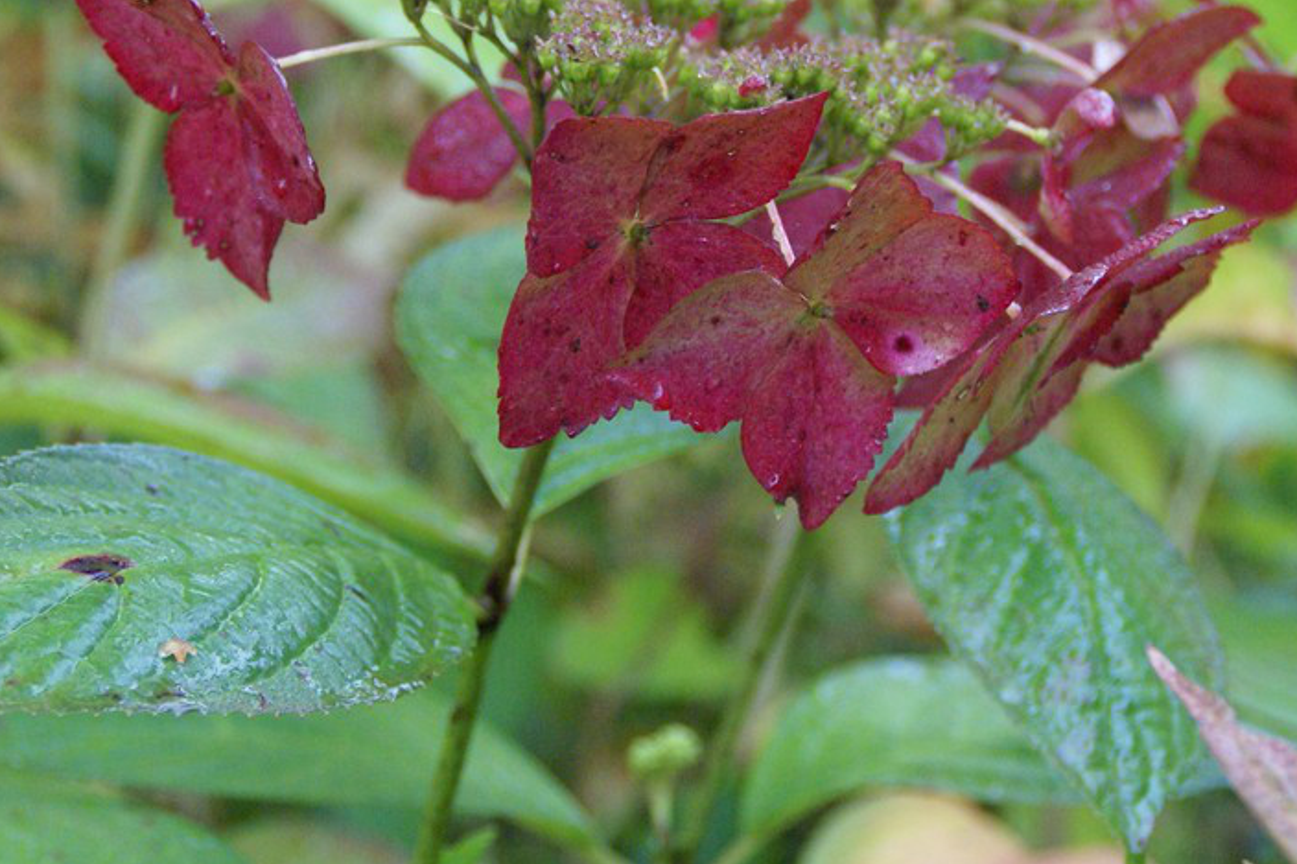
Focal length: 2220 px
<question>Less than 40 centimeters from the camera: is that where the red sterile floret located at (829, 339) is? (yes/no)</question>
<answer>Yes</answer>
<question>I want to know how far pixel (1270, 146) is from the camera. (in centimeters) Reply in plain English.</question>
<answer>The depth of pixel (1270, 146) is 29.2 centimeters.</answer>
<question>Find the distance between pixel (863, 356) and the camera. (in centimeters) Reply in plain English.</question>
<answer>The distance between the lens and pixel (863, 356) is 23.7 centimeters.</answer>
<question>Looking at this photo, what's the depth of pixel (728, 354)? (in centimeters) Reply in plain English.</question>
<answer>The camera sees pixel (728, 354) at a depth of 23.4 centimeters.</answer>
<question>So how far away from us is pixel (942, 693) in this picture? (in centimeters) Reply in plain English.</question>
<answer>Pixel (942, 693) appears at a camera distance of 33.8 centimeters.</answer>
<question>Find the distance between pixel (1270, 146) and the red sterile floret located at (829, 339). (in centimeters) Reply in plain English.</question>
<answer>The vector from pixel (1270, 146) to the red sterile floret located at (829, 339) has a length of 8.3 centimeters.</answer>
